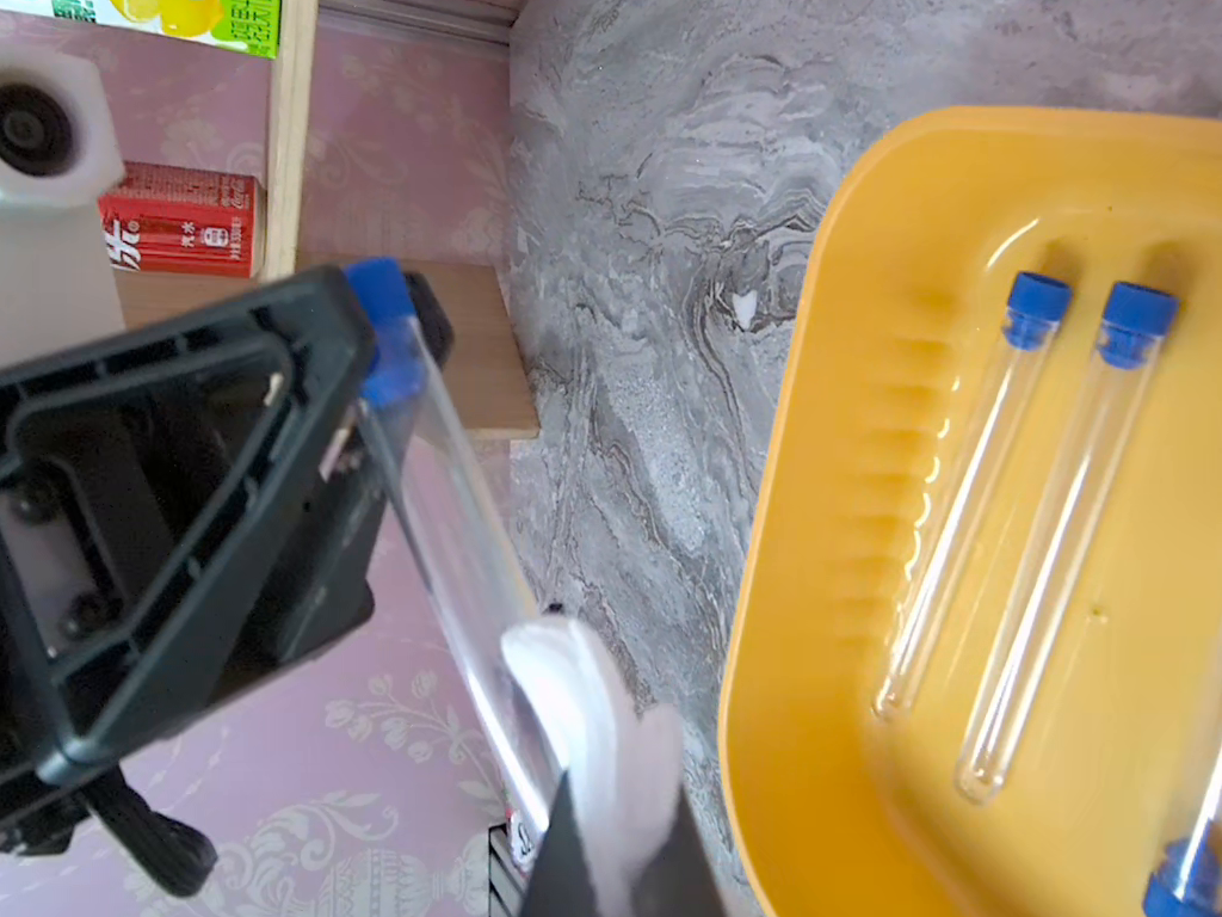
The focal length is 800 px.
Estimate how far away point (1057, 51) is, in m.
0.254
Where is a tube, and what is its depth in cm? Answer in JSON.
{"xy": [1135, 321], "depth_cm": 21.1}
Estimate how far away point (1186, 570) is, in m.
0.209
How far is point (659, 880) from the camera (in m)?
0.074
